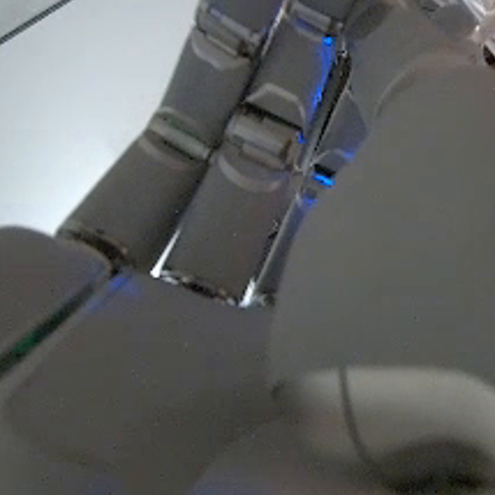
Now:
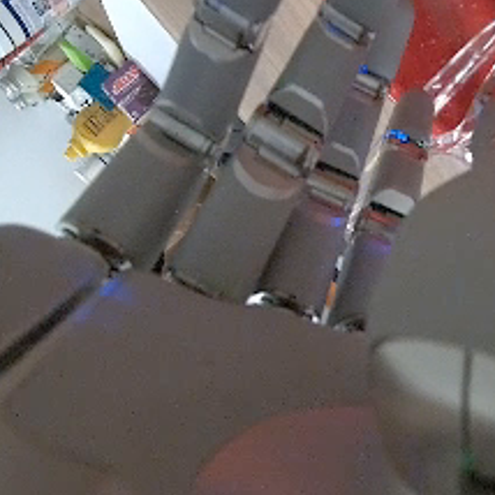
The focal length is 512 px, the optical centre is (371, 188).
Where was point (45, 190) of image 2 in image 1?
hidden
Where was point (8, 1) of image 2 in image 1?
out of view
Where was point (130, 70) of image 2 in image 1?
out of view
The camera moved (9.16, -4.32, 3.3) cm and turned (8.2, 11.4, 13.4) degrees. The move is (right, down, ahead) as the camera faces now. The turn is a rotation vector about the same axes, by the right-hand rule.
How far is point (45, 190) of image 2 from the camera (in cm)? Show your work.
In image 1: hidden, so can't triangulate
Depth by eye ≈ 194.8 cm
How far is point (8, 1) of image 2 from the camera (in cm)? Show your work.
In image 1: out of view, so can't triangulate
Depth by eye ≈ 61.0 cm
